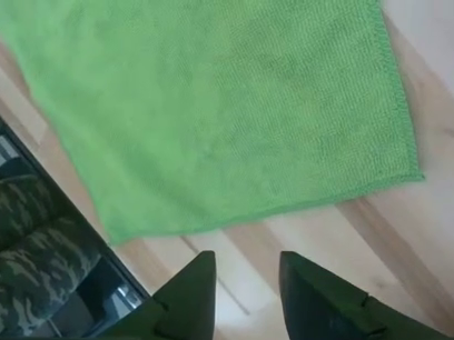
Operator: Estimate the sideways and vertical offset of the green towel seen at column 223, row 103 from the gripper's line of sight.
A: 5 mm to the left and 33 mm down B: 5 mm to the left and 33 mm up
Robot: B
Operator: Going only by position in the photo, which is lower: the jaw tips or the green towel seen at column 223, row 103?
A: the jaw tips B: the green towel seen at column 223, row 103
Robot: A
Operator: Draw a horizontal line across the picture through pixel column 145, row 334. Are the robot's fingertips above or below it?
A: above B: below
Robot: A
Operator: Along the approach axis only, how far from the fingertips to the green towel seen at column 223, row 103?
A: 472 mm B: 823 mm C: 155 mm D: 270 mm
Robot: C
